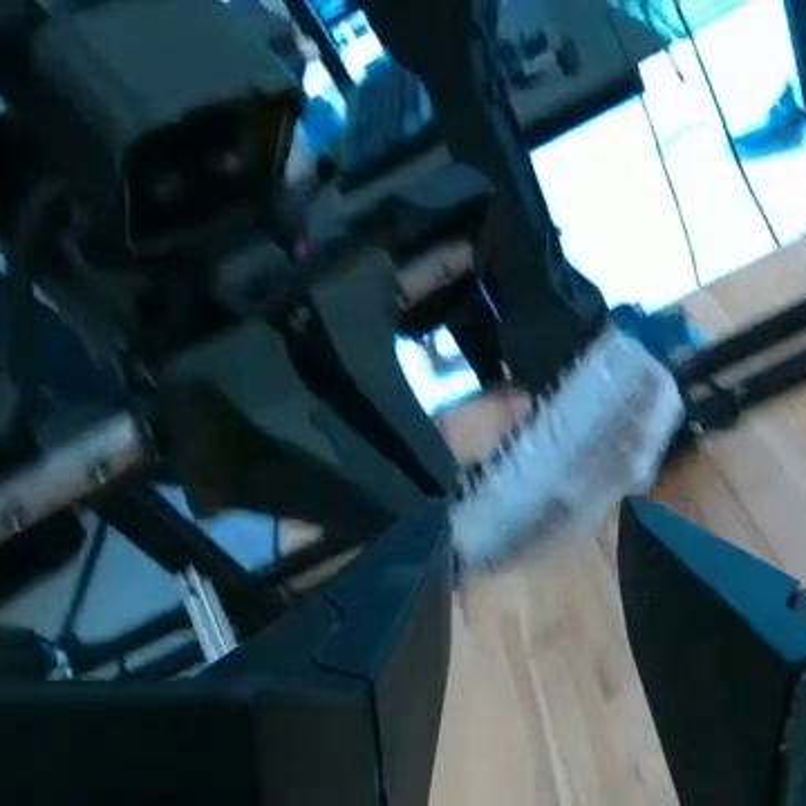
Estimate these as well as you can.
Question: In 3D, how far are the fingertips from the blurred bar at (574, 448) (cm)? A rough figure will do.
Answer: That's about 5 cm.

